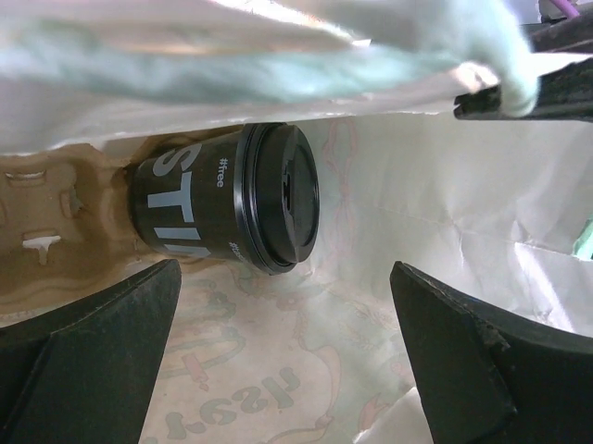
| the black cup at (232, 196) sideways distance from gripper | left: 0.026 m |
